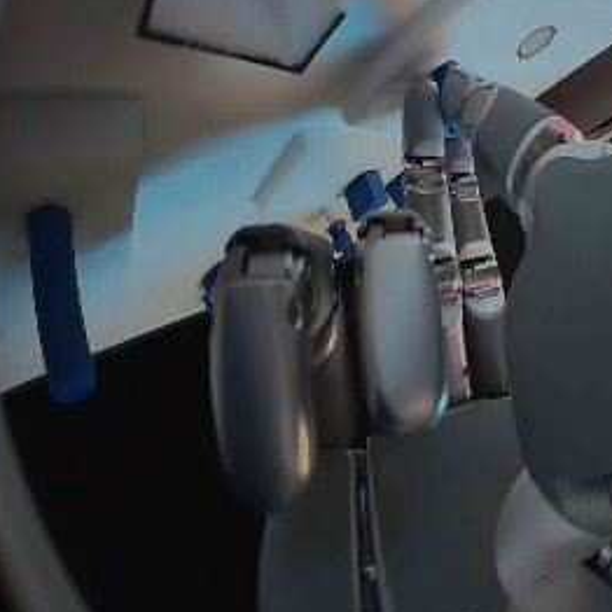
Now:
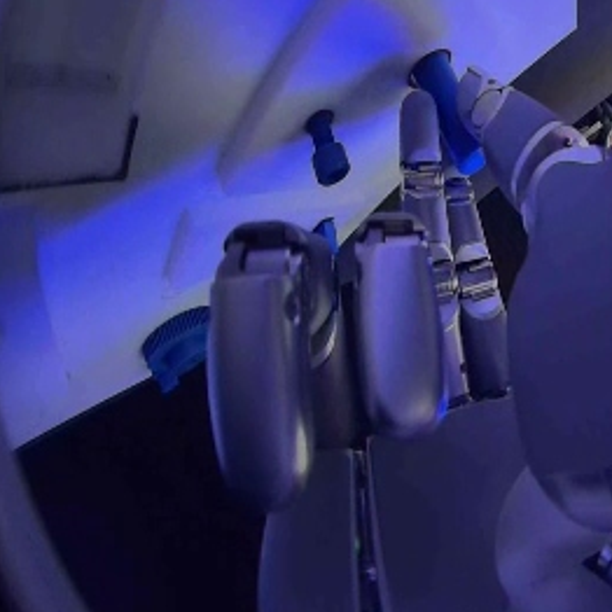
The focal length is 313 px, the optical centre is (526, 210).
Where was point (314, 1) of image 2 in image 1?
out of view
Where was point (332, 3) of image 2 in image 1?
out of view
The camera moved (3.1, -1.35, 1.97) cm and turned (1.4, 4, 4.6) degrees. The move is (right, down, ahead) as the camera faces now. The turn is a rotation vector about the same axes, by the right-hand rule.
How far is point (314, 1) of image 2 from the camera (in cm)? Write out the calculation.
Same point in image 1: out of view, so can't triangulate
Estimated depth ≈ 6.6 cm
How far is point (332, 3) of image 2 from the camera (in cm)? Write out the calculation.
Same point in image 1: out of view, so can't triangulate
Estimated depth ≈ 7.1 cm
